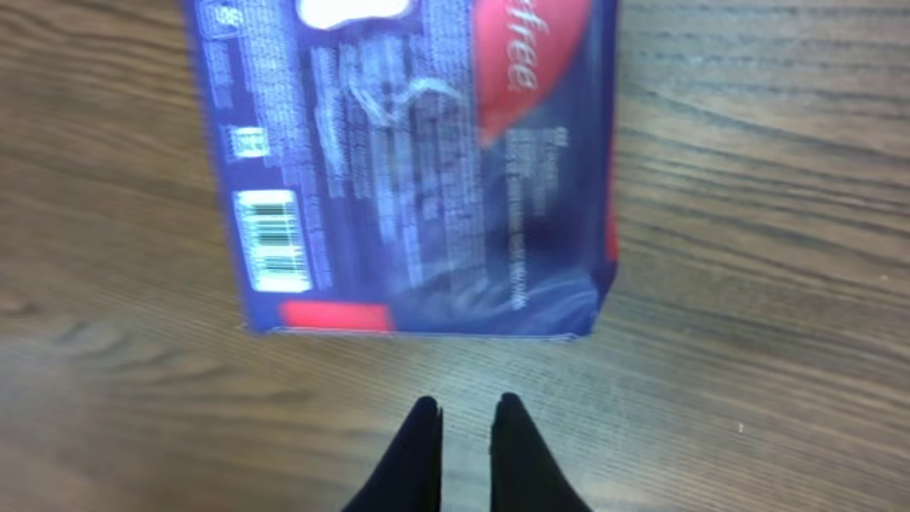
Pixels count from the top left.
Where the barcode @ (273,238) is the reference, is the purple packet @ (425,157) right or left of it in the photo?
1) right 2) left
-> 1)
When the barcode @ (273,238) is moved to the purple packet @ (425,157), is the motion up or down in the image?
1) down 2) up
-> 2)
